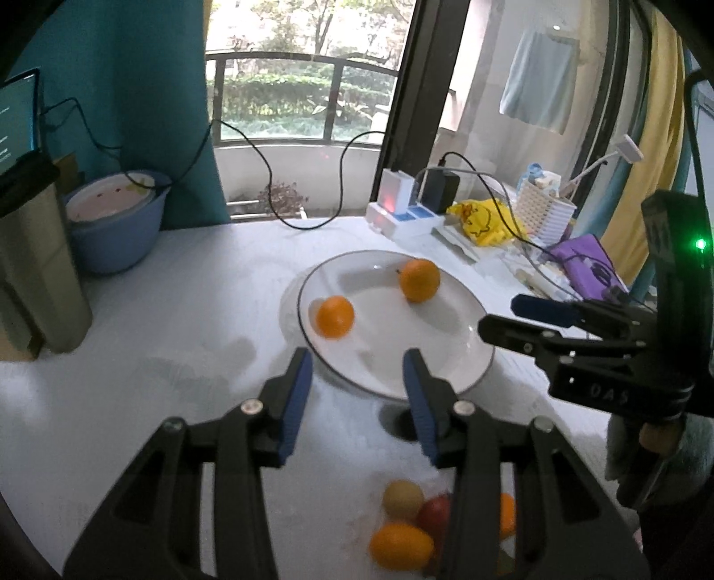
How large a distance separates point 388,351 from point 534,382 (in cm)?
16.2

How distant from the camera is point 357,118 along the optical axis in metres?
1.753

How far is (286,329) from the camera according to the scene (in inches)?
9.12

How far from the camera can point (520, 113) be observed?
1.175 metres

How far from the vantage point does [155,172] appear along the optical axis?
0.249 meters

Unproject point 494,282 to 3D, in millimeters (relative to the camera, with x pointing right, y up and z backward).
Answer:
(194, 8, -346)

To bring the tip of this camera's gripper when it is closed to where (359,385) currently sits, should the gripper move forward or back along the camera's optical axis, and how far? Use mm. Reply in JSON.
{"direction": "forward", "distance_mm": 38}

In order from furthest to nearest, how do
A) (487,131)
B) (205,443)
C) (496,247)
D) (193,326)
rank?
1. (487,131)
2. (496,247)
3. (193,326)
4. (205,443)

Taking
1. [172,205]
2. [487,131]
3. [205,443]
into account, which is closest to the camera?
[205,443]

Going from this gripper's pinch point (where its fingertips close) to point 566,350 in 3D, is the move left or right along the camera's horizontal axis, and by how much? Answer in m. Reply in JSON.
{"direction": "right", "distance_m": 0.106}

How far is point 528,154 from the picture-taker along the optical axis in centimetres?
141.0

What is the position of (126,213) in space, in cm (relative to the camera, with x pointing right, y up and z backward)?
(-21.3, 6.9, -18.1)

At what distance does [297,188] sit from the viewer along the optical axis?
1742mm

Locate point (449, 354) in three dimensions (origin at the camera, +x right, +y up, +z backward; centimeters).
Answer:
(8.7, -6.1, -23.4)

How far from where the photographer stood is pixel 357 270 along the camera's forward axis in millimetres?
283

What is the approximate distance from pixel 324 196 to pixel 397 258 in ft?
5.595

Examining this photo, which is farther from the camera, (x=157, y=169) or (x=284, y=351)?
(x=157, y=169)

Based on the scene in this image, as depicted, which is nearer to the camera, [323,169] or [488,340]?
[488,340]

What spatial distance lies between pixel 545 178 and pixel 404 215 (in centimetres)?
29.6

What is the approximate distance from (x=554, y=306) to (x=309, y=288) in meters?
0.203

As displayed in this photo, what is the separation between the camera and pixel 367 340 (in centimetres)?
23.4

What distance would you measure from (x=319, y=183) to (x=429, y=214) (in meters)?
1.564

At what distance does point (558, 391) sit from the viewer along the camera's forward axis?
0.301 ft

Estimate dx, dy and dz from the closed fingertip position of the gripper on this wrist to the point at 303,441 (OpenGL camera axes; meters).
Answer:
(-0.035, -0.069, -0.031)

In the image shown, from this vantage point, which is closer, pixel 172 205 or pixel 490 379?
pixel 490 379

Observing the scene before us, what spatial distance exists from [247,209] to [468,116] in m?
1.814

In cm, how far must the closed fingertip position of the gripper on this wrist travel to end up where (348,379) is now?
4.7
